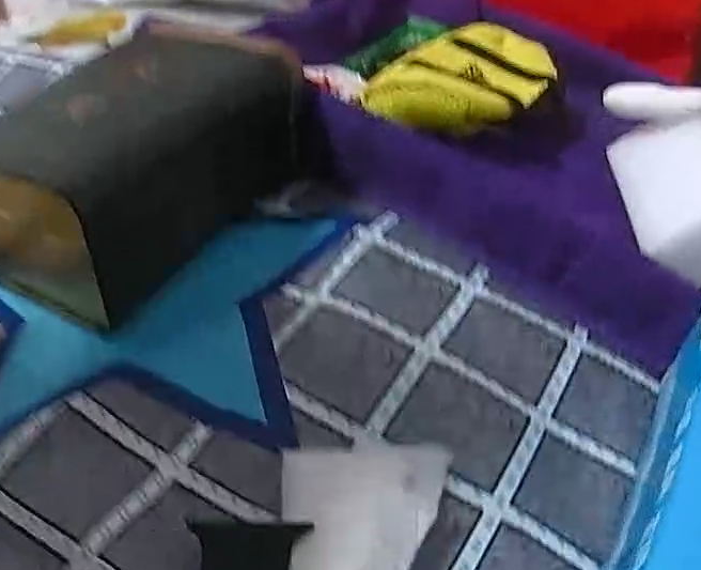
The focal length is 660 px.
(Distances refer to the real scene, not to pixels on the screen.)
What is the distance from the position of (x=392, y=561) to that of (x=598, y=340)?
0.408ft

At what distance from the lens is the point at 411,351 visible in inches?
8.46

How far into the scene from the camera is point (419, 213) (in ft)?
0.850

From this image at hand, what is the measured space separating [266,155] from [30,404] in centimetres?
13.0

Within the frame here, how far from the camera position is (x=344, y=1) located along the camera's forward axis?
380 mm

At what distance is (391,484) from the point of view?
168mm

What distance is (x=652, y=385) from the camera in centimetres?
21.9

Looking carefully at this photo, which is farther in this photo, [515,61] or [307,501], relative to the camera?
[515,61]

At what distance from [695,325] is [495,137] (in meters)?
0.163

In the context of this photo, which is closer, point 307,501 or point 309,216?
point 307,501

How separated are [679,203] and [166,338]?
20.0 centimetres

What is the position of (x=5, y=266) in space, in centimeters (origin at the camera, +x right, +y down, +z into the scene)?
(-12.6, -1.3, 22.3)

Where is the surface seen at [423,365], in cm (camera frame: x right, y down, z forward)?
(2.4, 2.5, 21.1)

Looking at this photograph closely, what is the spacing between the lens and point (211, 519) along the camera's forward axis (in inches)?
6.45

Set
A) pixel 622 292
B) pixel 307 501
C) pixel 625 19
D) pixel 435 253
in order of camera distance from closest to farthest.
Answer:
1. pixel 307 501
2. pixel 622 292
3. pixel 435 253
4. pixel 625 19

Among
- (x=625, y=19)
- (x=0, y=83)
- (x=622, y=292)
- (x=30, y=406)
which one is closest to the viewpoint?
(x=30, y=406)

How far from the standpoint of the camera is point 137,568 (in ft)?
0.495

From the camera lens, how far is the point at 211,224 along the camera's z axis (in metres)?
0.243

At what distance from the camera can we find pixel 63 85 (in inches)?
8.80

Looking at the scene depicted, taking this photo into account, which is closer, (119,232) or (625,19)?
(119,232)

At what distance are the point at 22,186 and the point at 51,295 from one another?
0.051 m

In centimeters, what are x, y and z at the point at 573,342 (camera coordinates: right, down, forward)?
(8.0, 1.7, 22.8)

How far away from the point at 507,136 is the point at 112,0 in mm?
331
